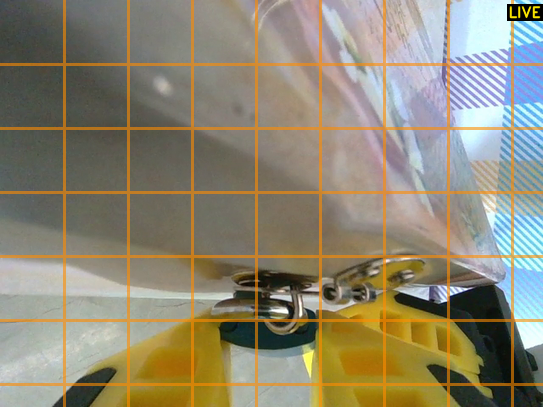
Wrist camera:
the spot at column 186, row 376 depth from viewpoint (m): 0.062
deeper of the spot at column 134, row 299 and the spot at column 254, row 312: spot at column 134, row 299
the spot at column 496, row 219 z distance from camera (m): 0.555
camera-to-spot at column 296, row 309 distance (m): 0.080
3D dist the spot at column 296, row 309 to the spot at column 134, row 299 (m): 0.117
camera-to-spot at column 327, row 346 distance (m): 0.072
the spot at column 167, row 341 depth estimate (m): 0.073
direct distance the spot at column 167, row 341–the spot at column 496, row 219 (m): 0.632
